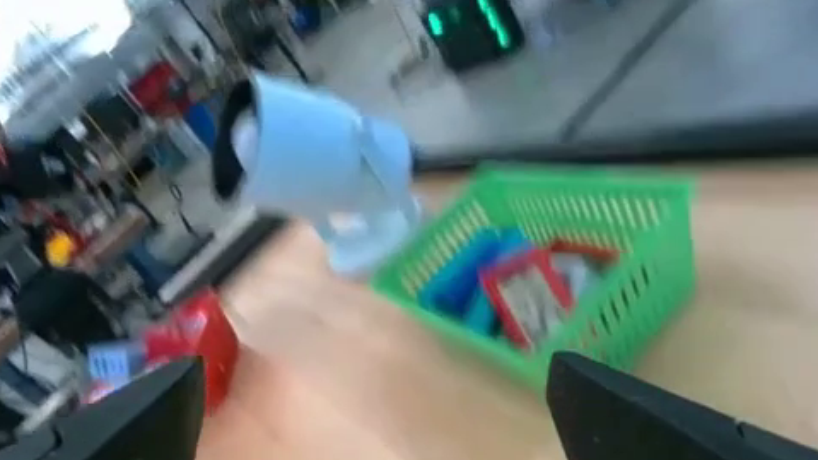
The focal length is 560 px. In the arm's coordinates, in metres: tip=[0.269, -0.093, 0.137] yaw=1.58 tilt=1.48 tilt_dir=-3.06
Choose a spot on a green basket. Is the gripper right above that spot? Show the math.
Green basket: pixel (619, 211)
Going straight down, the gripper lands: below the picture
Gap right in the picture: about 0.092 m
Gap up in the picture: about 0.180 m
Picture right, in the arm's axes = (cos(yaw), sin(yaw)) = (cos(1.58), sin(1.58)) = (-0.009, 1.000)
Picture up, in the arm's axes = (-sin(yaw), cos(yaw)) = (-1.000, -0.009)
Move = gap right * picture right + gap up * picture up = 0.092 * (-0.009, 1.000) + 0.180 * (-1.000, -0.009) = (-0.181, 0.090) m
New position = tip + move = (0.269, -0.093) + (-0.181, 0.090) = (0.088, -0.003) m
Length of the move = sqrt((-0.181)^2 + 0.090^2) = 0.202 m
Lined up (within 0.02 m)? 0.202 >= 0.02, so no
